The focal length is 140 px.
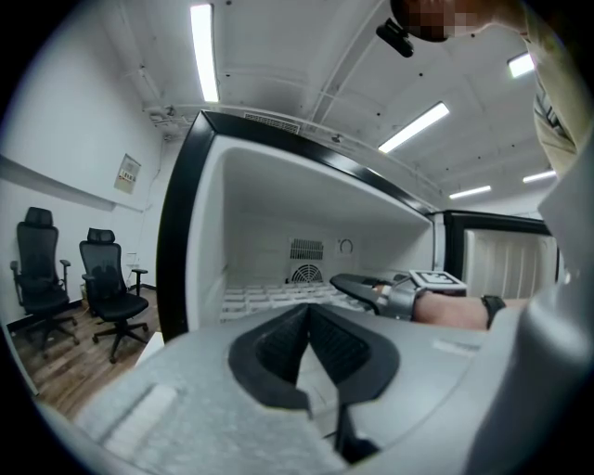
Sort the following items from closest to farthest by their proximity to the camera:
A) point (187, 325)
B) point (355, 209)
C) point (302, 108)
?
point (187, 325), point (355, 209), point (302, 108)

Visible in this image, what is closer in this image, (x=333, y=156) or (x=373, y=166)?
(x=333, y=156)

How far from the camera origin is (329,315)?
0.281 ft

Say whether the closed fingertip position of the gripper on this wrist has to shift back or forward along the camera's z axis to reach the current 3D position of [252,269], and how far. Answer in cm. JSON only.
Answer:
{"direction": "forward", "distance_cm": 17.0}

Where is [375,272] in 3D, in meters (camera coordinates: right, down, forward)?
(0.199, 0.097, 0.342)

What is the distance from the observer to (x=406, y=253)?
27.3 centimetres

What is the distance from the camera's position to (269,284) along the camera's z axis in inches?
11.54

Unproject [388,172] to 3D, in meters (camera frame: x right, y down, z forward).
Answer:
(2.155, -1.579, 2.946)

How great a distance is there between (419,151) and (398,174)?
0.806 metres

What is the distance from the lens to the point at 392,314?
12.4cm

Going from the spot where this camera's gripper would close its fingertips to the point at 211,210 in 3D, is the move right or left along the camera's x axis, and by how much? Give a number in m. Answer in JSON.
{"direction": "left", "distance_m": 0.073}

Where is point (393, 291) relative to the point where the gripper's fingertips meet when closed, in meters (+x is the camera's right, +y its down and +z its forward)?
(0.094, 0.008, 0.021)

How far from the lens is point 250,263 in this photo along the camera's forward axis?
0.912 ft

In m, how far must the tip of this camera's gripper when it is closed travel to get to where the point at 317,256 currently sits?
0.239

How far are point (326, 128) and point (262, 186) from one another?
234.5 centimetres

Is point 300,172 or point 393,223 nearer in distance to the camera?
point 300,172

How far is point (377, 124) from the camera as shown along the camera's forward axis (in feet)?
6.802

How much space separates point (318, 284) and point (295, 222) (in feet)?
0.525

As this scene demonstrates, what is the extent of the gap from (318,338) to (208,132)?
17.0 centimetres

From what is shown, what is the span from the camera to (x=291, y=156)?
0.337 feet

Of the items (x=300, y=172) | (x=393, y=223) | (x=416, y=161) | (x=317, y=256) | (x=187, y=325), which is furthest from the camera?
(x=416, y=161)

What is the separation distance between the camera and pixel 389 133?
2.189 m

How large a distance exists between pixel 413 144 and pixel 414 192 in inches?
59.61

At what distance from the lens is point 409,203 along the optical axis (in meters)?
0.180

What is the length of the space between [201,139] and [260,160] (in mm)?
46

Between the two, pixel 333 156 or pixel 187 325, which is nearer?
pixel 187 325

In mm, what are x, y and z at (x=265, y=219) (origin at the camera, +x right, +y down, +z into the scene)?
(-74, -35, 291)
